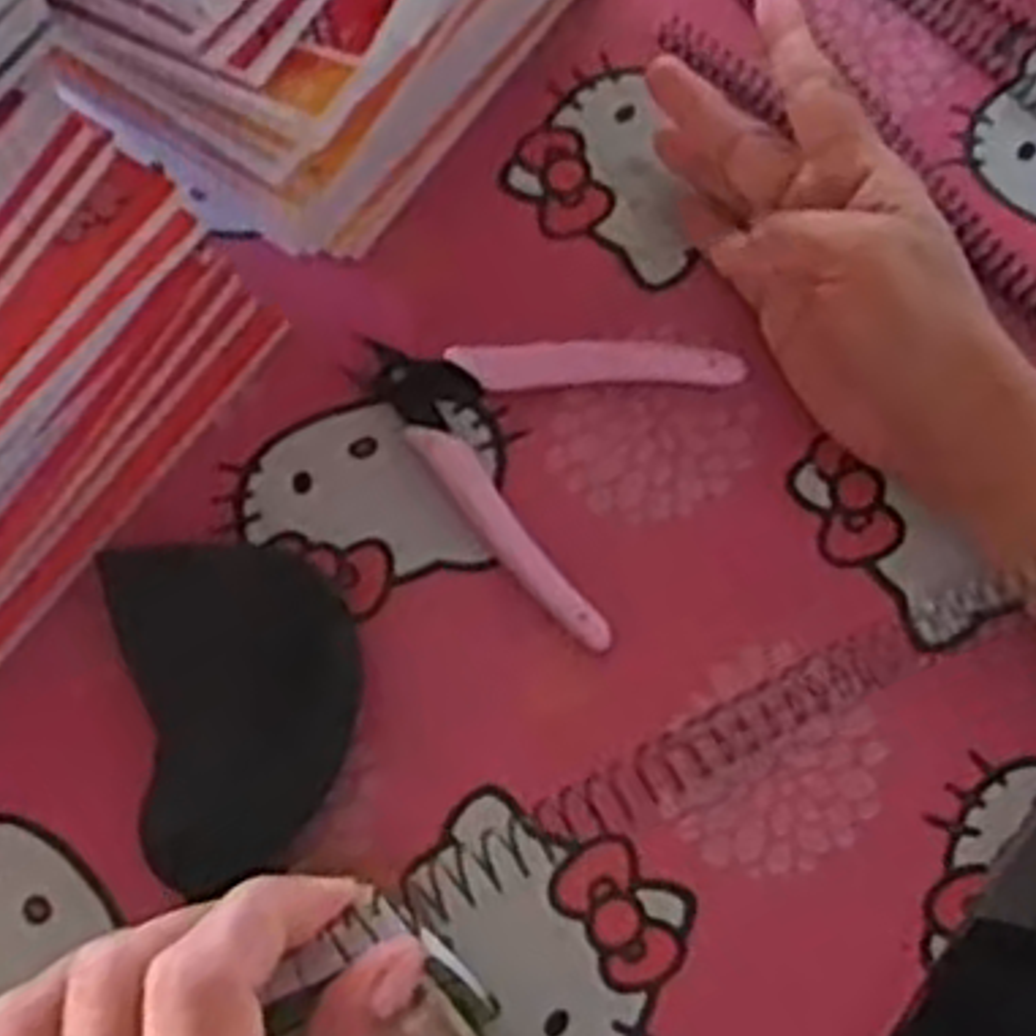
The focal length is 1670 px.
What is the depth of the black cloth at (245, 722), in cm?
47.3
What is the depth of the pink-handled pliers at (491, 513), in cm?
51.5
